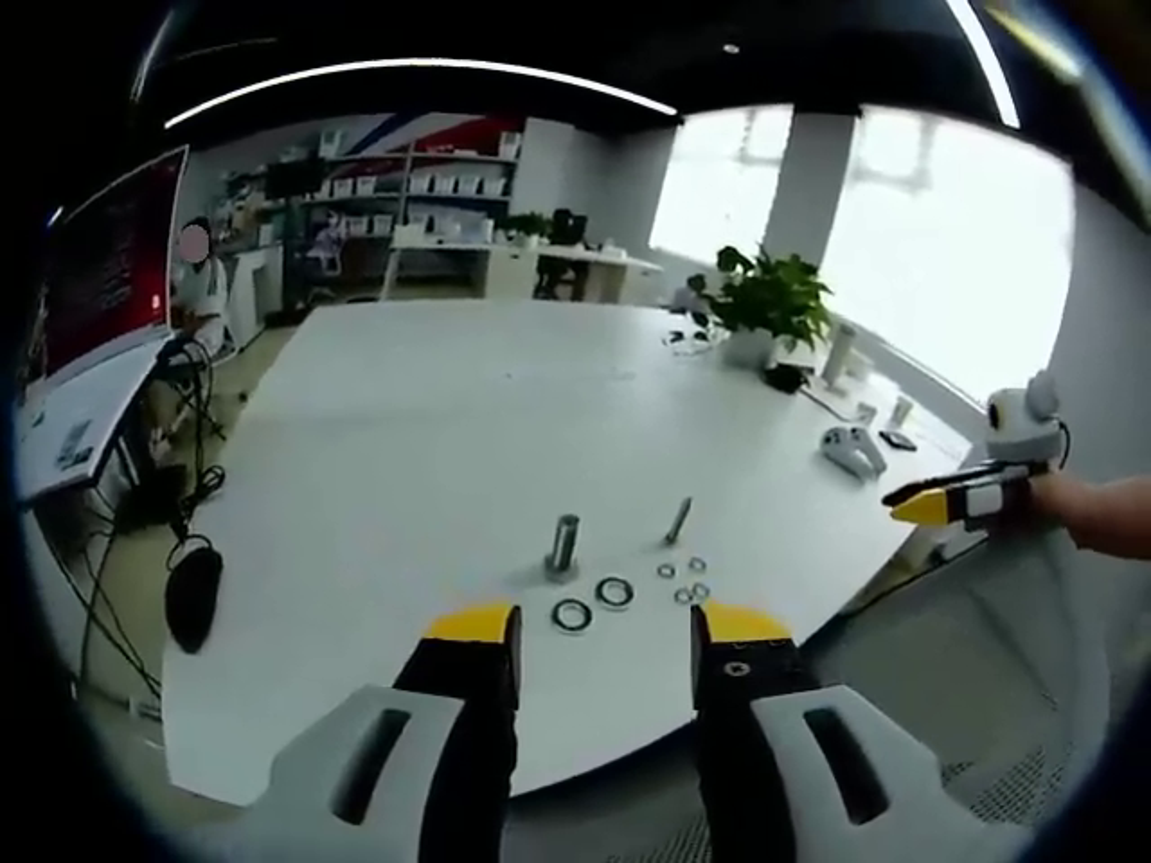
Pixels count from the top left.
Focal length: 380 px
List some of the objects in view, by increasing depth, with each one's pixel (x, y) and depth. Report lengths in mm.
- large metal bolt: [558, 560], 323 mm
- white game controller: [853, 448], 624 mm
- green potted plant: [765, 302], 901 mm
- green potted plant: [527, 227], 2967 mm

